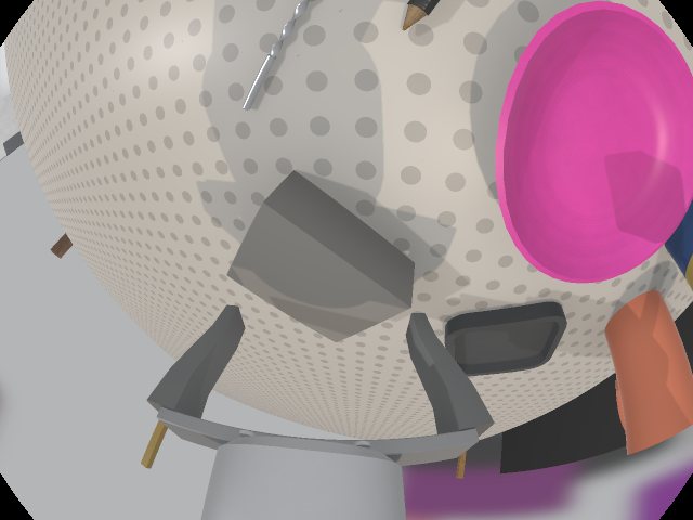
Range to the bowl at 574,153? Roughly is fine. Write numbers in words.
Seven centimetres
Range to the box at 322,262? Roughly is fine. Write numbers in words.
Eleven centimetres
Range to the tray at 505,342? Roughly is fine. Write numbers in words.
Seventeen centimetres
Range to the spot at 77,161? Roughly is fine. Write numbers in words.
Fifteen centimetres
